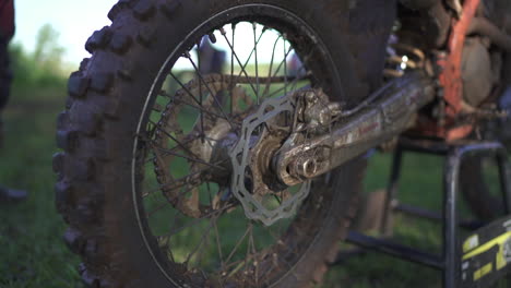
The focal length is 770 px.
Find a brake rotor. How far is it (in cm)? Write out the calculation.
Pixel: (260, 164)
Edge pixels: (264, 224), (266, 99)
Apparent span = √((266 − 264)² + (224 − 99)²) = 125 px
True span ≈ 21.5 cm
Distance = focal length × true span ÷ apparent span = 770 × 21.5 ÷ 125 = 132.4 cm
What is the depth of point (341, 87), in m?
1.486
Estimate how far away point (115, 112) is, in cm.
113.8
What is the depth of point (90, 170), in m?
1.131
